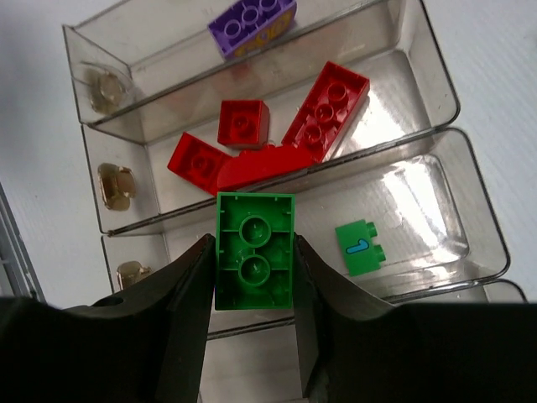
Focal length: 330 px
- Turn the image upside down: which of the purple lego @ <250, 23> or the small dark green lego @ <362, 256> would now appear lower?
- the purple lego
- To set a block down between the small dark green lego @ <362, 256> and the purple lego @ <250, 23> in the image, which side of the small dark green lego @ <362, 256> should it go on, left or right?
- left
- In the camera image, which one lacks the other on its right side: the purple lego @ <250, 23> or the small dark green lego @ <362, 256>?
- the small dark green lego
